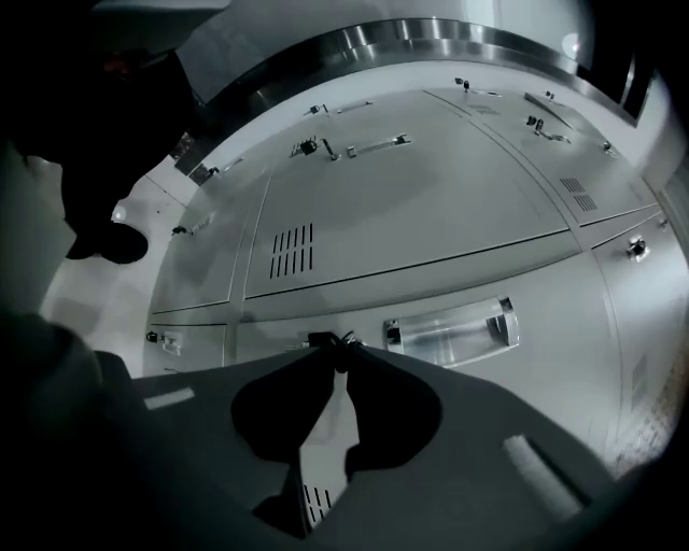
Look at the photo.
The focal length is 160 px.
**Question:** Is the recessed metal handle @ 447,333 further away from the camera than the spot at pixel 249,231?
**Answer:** no

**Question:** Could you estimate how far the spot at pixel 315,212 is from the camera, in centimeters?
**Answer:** 21 centimeters

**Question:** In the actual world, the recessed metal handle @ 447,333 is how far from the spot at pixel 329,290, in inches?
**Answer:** 5 inches

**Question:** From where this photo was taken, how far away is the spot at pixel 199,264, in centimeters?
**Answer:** 26 centimeters

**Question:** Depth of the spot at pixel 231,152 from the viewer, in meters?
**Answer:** 0.47 meters

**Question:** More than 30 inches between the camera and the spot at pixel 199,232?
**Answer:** no

